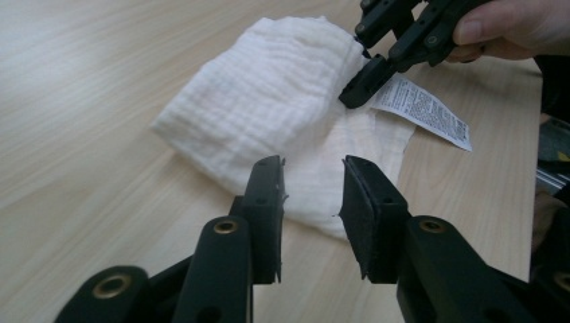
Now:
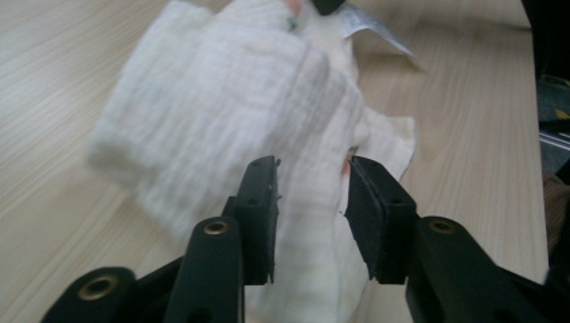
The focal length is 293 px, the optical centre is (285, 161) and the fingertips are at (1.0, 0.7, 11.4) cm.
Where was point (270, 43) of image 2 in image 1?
[324, 37]
